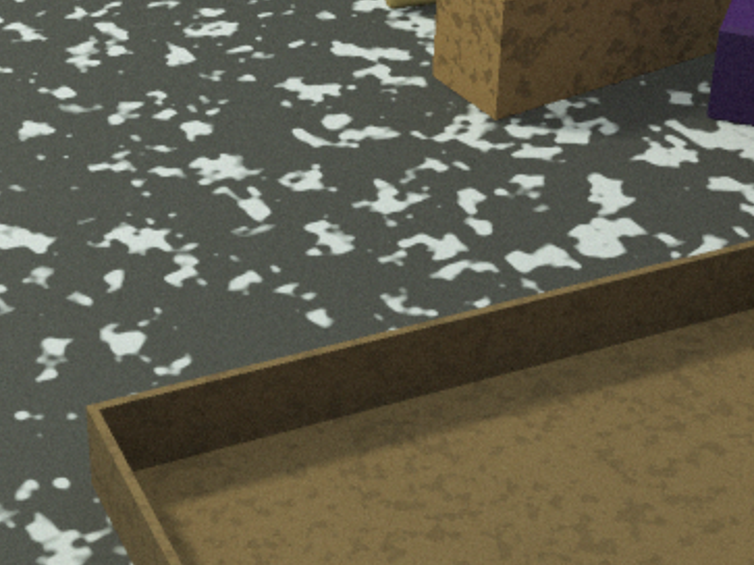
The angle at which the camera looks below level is 34°.
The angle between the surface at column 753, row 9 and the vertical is 90°.
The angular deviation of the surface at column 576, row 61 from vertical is 0°.
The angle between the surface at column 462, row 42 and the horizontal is 90°.
